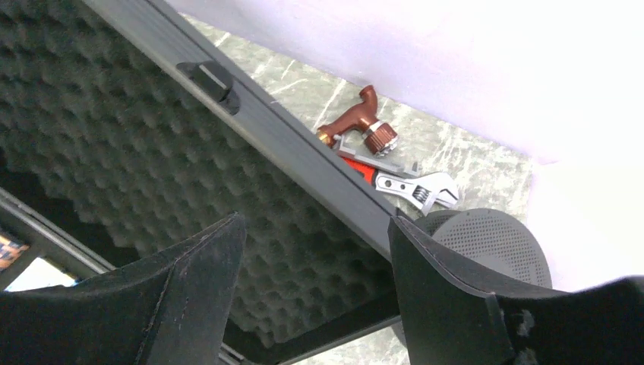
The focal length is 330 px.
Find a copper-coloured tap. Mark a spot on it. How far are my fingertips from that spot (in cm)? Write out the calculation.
Where the fingertips would meet: at (315, 222), depth ~ 14.9 cm
Copper-coloured tap: at (358, 118), depth ~ 40.0 cm
Ahead = object depth - fingertip depth = 40.0 - 14.9 = 25.1 cm
Right of the fingertips ~ 4.3 cm
Down from the fingertips ~ -9.5 cm
Straight-line distance = sqrt(ahead**2 + right**2 + down**2) = sqrt(25.1**2 + 4.3**2 + (-9.5)**2) = 27.2 cm
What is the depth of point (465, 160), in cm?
46.9
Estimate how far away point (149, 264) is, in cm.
9.0
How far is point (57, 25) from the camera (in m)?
0.181
